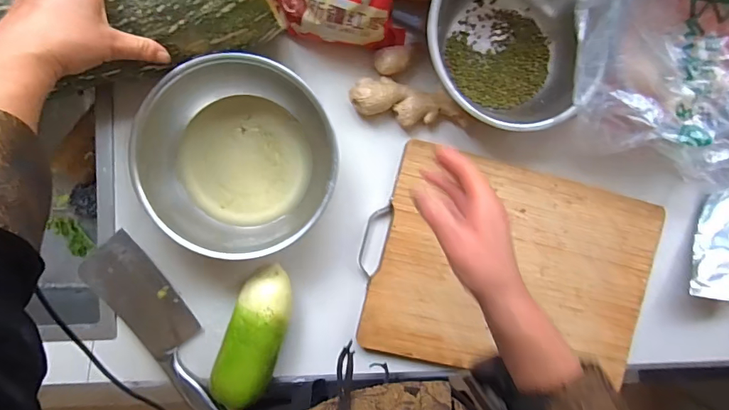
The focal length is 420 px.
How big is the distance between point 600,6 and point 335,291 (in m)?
0.47

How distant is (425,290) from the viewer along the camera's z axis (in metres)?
0.57

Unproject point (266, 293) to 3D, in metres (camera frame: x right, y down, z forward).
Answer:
(-0.118, 0.105, 0.498)

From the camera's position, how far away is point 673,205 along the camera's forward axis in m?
0.65

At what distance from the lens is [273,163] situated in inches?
21.75

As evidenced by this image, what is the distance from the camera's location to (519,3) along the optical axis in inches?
23.22

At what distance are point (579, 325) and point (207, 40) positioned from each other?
0.60 meters

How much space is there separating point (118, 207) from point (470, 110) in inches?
18.21

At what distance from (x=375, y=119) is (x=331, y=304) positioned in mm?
259

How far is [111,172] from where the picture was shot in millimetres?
525

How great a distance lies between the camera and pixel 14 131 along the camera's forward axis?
11.37 inches

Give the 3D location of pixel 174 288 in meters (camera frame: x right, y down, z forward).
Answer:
(-0.245, 0.108, 0.534)

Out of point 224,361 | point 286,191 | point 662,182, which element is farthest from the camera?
point 662,182

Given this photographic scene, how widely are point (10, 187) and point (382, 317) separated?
1.379 ft

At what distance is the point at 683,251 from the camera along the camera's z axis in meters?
0.65

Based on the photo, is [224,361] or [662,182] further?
[662,182]

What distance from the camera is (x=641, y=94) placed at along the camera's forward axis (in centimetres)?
51.7

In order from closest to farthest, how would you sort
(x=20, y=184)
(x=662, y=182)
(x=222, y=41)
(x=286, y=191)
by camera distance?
(x=20, y=184) < (x=222, y=41) < (x=286, y=191) < (x=662, y=182)

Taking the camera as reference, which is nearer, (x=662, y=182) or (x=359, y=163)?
(x=359, y=163)

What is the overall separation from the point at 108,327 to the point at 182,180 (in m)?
0.21

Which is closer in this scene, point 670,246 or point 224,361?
point 224,361

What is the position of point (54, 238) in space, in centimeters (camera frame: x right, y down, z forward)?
(-52.7, 5.7, 70.0)

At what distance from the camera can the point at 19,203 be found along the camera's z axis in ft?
0.92
